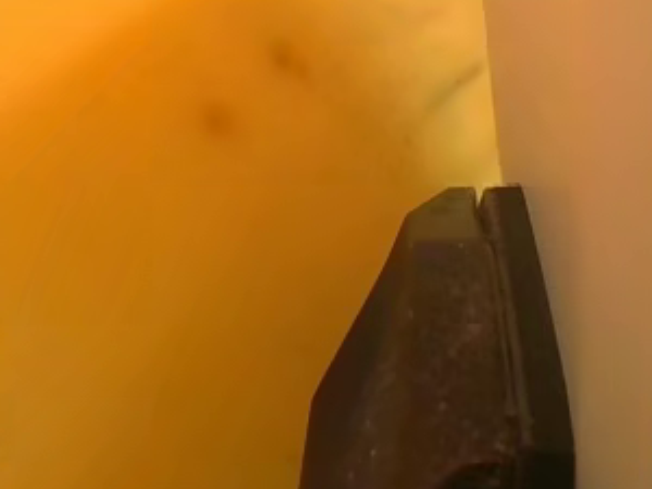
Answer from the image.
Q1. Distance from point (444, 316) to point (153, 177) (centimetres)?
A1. Straight line: 3.7 cm.

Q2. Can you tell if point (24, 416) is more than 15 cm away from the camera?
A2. Nope

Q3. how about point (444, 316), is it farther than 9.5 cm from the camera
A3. Nope

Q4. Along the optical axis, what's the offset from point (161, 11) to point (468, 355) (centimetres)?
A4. Looks like -3.2 cm.

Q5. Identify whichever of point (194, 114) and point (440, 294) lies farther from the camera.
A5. Point (194, 114).

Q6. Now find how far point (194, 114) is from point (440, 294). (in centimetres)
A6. It comes to 3.9 cm.

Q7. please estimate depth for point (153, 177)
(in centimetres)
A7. I'd estimate 9.1 cm.

